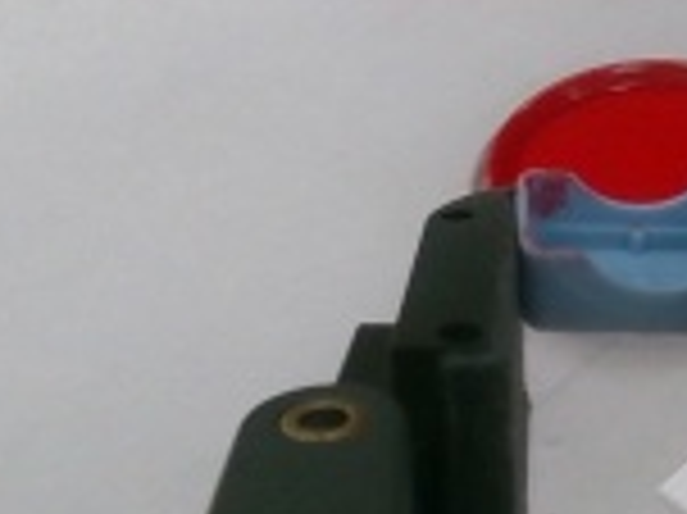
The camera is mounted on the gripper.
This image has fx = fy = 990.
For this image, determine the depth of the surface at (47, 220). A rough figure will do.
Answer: 27 centimeters
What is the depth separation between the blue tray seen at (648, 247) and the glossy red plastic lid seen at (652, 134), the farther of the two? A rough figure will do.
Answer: 14 centimeters
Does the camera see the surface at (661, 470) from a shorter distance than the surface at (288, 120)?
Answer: Yes
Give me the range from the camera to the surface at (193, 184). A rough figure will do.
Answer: 27 centimeters
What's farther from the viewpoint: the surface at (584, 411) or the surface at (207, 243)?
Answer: The surface at (207, 243)
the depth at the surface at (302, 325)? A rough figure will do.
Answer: 22 centimeters
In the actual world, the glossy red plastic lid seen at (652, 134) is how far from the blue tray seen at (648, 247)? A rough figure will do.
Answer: 15 centimeters
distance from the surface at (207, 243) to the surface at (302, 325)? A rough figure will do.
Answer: 4 centimeters
